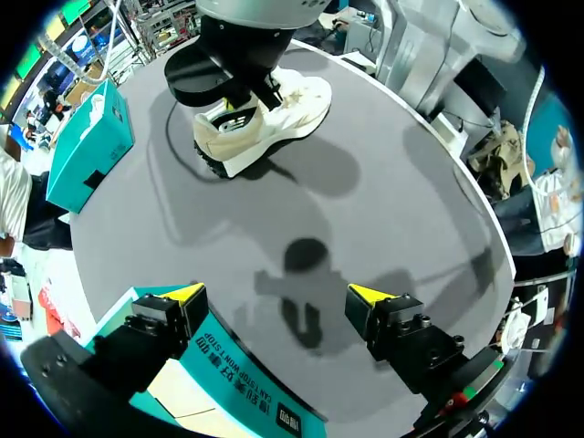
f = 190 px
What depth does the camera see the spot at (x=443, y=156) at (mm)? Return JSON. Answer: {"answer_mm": 336}
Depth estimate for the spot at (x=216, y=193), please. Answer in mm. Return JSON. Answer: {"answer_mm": 320}
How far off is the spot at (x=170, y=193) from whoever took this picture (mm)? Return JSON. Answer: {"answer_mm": 324}
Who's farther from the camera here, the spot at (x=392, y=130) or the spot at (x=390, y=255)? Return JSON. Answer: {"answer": "spot at (x=392, y=130)"}
